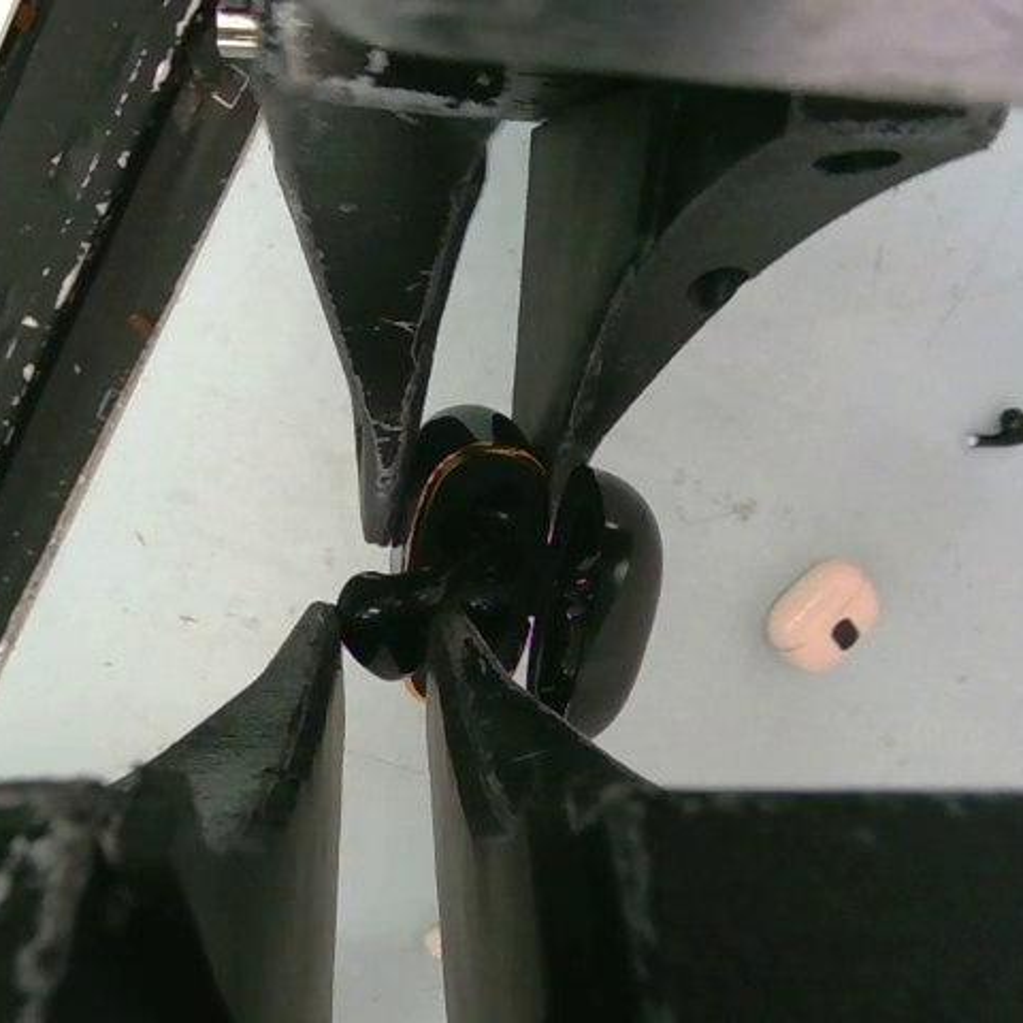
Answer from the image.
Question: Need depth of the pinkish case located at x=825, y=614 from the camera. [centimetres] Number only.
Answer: 42.5

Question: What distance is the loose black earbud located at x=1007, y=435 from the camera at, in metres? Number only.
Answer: 0.442

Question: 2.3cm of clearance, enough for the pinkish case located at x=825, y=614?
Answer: no

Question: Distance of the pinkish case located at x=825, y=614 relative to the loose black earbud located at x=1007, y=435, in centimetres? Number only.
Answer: 13.0

